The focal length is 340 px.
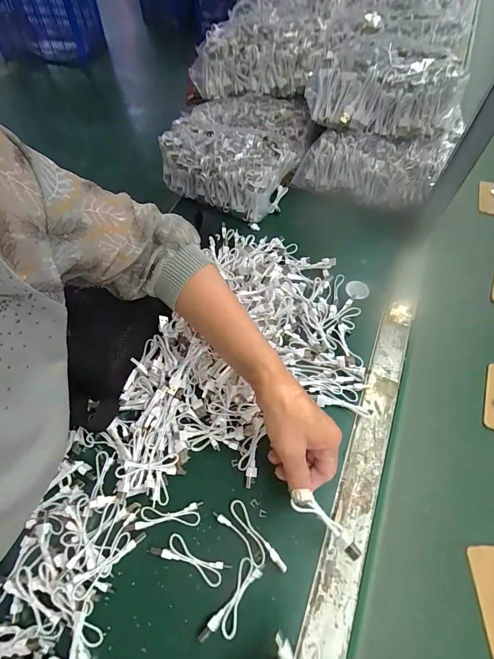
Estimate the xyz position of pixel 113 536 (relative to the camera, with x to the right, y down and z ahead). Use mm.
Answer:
(-139, 216, 341)

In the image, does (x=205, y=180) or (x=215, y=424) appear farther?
(x=205, y=180)

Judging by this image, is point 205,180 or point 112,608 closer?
point 112,608

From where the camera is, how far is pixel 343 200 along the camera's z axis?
0.59 metres

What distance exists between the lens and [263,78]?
611 millimetres

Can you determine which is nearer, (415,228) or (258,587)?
(258,587)

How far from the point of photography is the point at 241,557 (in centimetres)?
33.2

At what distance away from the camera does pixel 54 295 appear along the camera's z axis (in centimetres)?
24.7

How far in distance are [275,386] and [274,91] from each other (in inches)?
22.31

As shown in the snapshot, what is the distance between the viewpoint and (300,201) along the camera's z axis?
0.61 metres

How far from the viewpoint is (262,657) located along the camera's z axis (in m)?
0.29

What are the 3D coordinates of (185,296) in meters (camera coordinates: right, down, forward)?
(-0.064, -0.034, 0.348)

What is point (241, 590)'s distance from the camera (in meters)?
0.32

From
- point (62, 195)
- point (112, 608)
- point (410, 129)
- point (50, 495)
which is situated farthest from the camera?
point (410, 129)

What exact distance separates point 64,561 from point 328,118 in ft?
2.21

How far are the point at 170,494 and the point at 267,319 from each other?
23.2 cm

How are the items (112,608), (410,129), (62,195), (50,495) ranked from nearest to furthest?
(62,195) → (112,608) → (50,495) → (410,129)

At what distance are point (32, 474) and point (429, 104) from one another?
0.67 m

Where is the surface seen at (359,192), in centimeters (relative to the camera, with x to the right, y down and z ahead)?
(19.6, -23.8, 59.6)

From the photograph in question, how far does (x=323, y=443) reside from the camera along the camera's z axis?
1.000 feet

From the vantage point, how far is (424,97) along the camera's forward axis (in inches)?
19.57

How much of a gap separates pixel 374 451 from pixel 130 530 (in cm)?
28.4

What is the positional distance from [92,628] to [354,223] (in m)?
0.64
